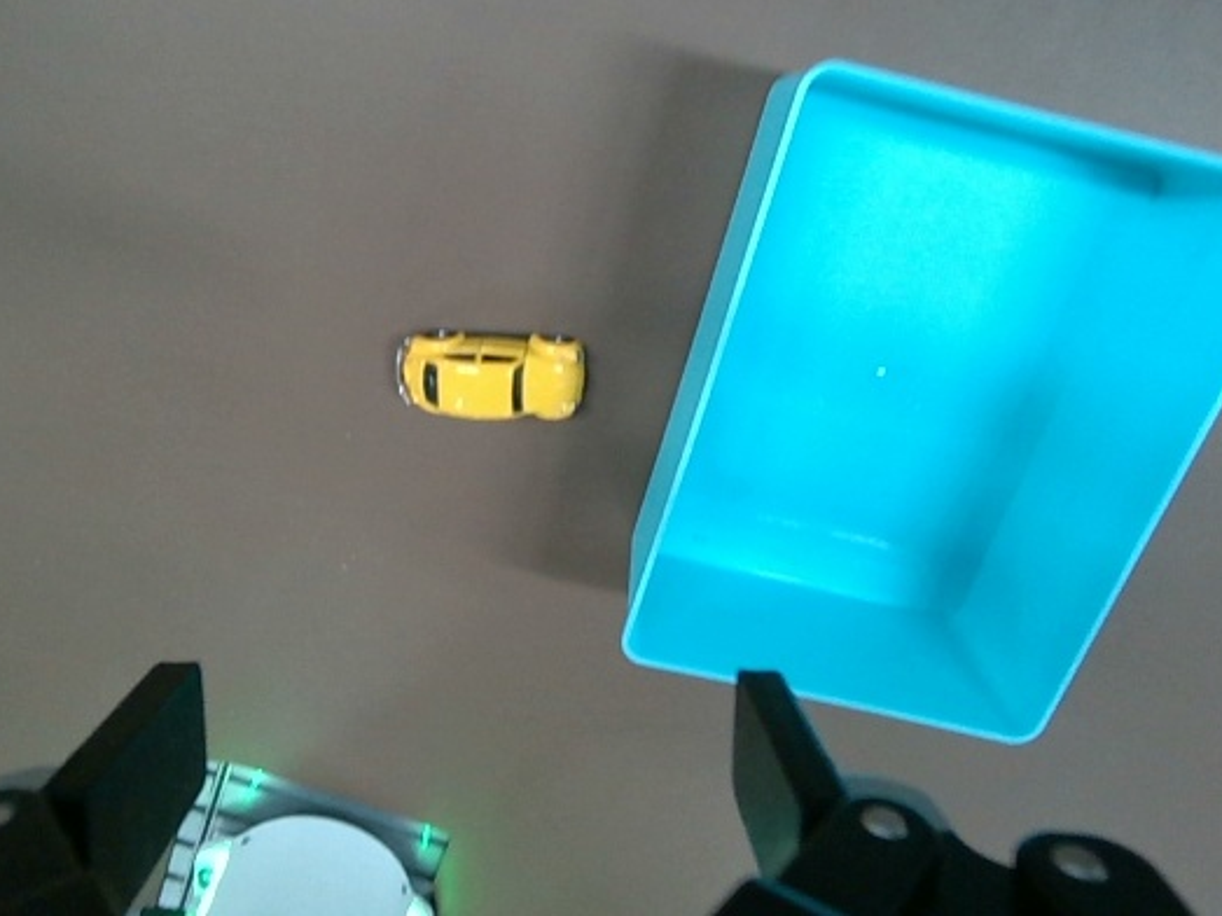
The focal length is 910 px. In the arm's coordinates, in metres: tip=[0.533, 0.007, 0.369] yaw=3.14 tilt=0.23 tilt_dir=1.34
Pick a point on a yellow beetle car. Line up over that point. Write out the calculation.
Yellow beetle car: pixel (477, 377)
Where the gripper would land: (546, 244)
Error right in the picture ~ -0.039 m
Error up in the picture ~ -0.070 m
Picture right, in the arm's axes = (cos(yaw), sin(yaw)) = (cos(3.14), sin(3.14)) = (-1.000, 0.002)
Picture up, in the arm's axes = (-sin(yaw), cos(yaw)) = (-0.002, -1.000)
Move = error right * picture right + error up * picture up = -0.039 * (-1.000, 0.002) + (-0.070) * (-0.002, -1.000) = (0.039, 0.070) m
New position = tip + move = (0.533, 0.007) + (0.039, 0.070) = (0.572, 0.077) m
Length of the move = sqrt(0.039**2 + 0.070**2) = 0.080 m
Lined up before the move (within 0.02 m)? 0.080 >= 0.02, so no
